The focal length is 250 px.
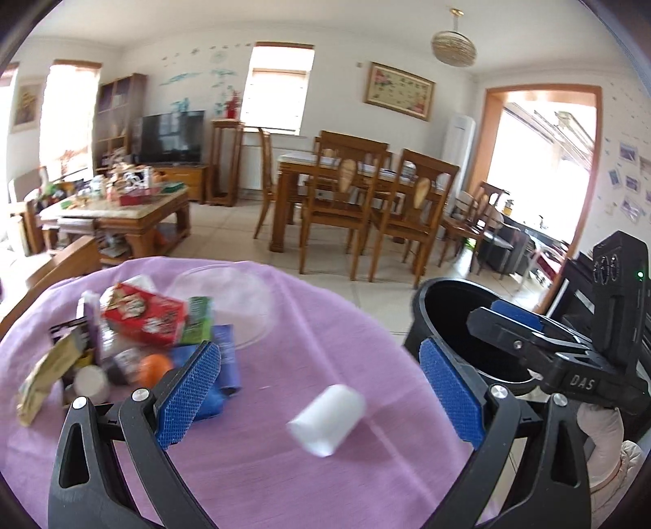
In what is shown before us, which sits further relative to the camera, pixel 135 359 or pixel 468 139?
pixel 468 139

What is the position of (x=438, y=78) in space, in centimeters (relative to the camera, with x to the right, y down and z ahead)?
(169.4, -275.8, 249.2)

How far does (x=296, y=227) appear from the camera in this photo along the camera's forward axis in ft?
8.380

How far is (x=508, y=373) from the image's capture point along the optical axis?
1.123ft

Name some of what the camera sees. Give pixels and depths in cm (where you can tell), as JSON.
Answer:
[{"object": "white roll", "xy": [328, 419], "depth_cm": 15.6}, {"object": "clear plastic lid", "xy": [228, 301]}]

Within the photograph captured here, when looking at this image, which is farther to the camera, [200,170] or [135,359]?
[200,170]

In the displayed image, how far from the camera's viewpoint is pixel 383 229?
1.674m

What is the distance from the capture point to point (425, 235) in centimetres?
173.8

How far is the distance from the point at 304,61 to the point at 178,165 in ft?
7.098

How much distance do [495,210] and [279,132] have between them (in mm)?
2785

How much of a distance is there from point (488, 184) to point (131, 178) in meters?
3.470

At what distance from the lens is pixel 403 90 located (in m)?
2.635

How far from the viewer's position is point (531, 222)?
2.807 meters

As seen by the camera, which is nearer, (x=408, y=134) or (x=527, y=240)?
(x=527, y=240)

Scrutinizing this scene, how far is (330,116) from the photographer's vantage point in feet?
9.405

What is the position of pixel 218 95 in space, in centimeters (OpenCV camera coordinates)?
(-136.3, -237.7, 258.1)

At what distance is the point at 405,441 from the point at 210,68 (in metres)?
3.977

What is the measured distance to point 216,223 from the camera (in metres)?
2.351
